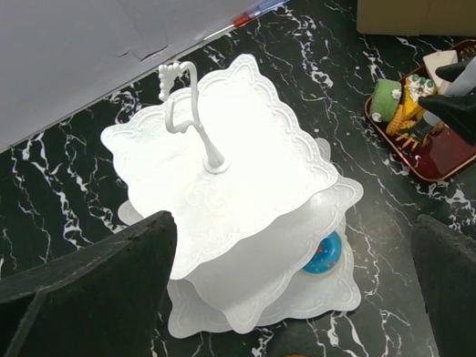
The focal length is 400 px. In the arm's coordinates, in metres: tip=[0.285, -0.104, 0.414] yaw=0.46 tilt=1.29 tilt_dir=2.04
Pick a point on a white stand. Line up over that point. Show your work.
White stand: pixel (250, 188)
Where the gripper would land: (307, 307)
Gap right in the image ≈ -0.041 m
Gap up in the image ≈ 0.068 m
Image right, in the arm's axes = (cos(yaw), sin(yaw)) = (cos(0.46), sin(0.46)) = (0.896, 0.444)
Image up, in the arm's axes = (-sin(yaw), cos(yaw)) = (-0.444, 0.896)
Move = gap right × image right + gap up × image up = -0.041 × (0.896, 0.444) + 0.068 × (-0.444, 0.896) = (-0.067, 0.043) m
Target = tip + move = (0.285, -0.104) + (-0.067, 0.043) = (0.218, -0.061) m
Length of the move = √((-0.067)² + 0.043²) = 0.080 m
Already lined up (within 0.02 m)? 0.080 ≥ 0.02, so no
